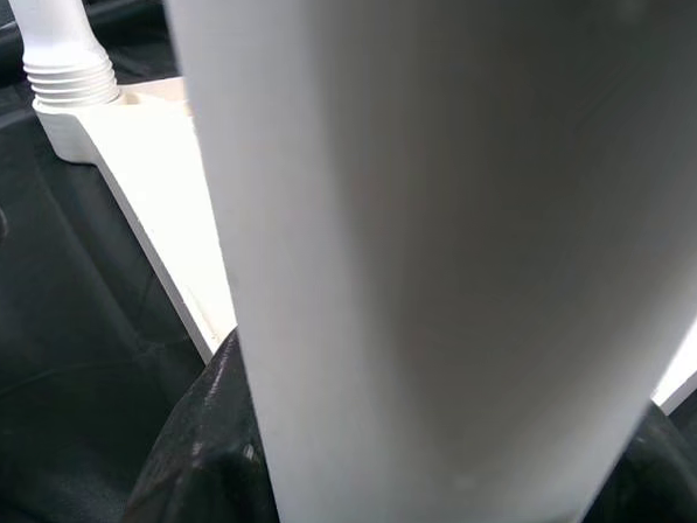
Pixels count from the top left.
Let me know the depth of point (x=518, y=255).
4.8 cm from the camera.
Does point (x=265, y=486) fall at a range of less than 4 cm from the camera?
No
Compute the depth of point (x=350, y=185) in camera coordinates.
Looks like 4.7 cm.
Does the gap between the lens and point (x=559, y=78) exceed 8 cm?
No
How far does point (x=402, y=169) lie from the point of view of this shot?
The depth is 4.5 cm.
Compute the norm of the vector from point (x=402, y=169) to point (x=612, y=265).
It comes to 2.5 cm.
